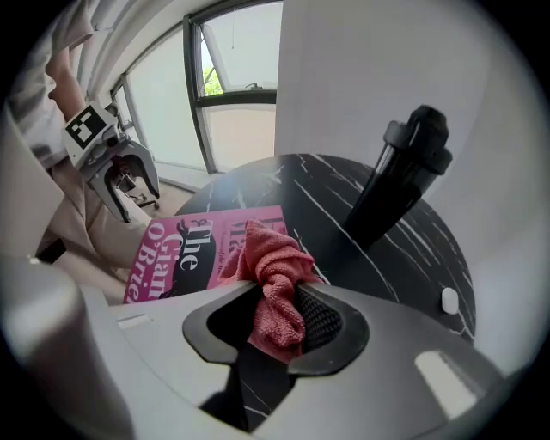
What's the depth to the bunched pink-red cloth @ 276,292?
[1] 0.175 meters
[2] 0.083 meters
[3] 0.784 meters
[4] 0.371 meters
[2]
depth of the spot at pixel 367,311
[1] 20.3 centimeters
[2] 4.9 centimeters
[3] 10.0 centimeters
[2]
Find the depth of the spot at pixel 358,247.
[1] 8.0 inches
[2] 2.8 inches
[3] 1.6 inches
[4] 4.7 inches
[1]
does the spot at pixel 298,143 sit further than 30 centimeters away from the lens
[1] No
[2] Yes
[2]
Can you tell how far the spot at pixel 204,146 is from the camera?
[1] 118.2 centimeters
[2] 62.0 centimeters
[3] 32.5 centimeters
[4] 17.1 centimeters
[1]
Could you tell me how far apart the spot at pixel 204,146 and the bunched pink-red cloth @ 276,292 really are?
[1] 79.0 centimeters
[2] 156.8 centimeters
[2]
